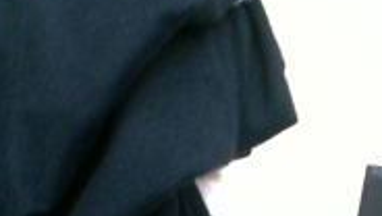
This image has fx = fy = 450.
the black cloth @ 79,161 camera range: 99 mm
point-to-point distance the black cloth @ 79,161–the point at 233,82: 54 mm
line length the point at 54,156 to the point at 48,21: 33 mm
